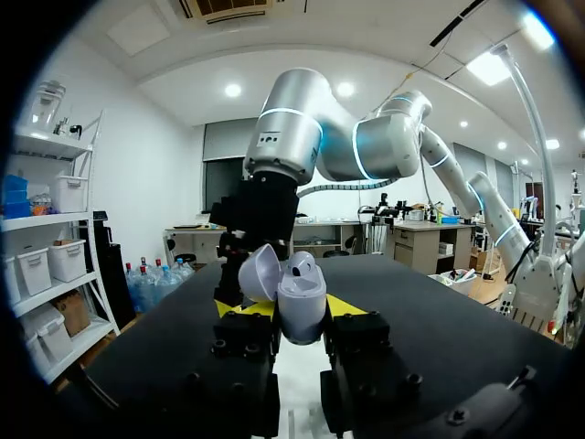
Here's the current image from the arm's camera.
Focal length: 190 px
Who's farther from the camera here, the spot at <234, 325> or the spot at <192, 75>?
the spot at <192, 75>
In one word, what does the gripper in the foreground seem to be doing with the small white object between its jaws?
Holding
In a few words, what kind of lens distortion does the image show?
Wide-angle fisheye distortion
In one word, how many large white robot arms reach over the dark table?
One
